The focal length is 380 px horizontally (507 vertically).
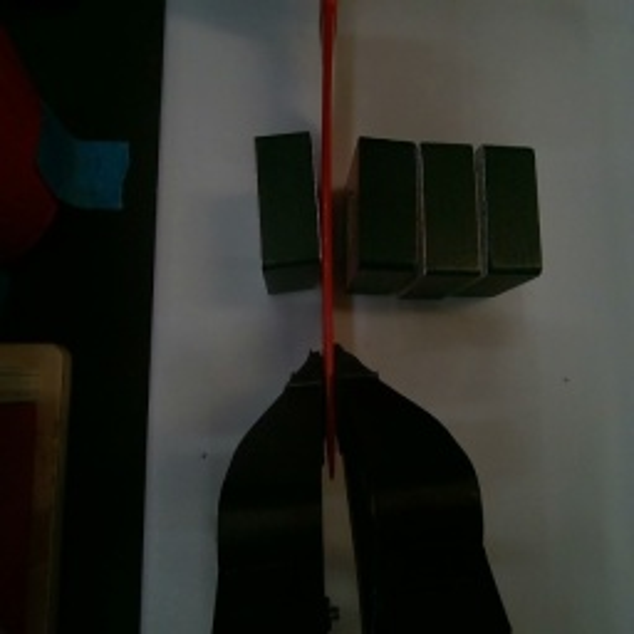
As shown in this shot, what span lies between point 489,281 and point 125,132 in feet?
0.459

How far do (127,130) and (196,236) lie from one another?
0.043 meters

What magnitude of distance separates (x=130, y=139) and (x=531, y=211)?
14.4cm

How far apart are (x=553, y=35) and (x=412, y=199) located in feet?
0.343

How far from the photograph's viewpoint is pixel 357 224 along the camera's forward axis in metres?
0.113

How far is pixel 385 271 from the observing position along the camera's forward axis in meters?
0.112

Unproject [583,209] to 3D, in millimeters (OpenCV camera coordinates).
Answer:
(105, -32, 150)

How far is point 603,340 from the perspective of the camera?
14.5cm

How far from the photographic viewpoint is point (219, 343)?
0.140m

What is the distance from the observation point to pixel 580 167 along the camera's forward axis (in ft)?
0.499

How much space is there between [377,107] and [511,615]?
0.149 metres

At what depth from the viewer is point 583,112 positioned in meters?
0.155

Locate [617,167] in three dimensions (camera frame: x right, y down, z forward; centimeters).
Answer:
(12.1, -4.6, 15.3)

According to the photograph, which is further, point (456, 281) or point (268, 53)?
point (268, 53)

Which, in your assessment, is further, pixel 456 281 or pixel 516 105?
pixel 516 105

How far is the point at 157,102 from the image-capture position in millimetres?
150

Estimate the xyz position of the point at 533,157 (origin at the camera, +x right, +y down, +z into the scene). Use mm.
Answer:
(65, -37, 115)

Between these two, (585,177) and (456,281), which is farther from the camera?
(585,177)

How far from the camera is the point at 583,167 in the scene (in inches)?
5.99

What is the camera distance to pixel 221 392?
13.8 cm

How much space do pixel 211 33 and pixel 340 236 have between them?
82 millimetres
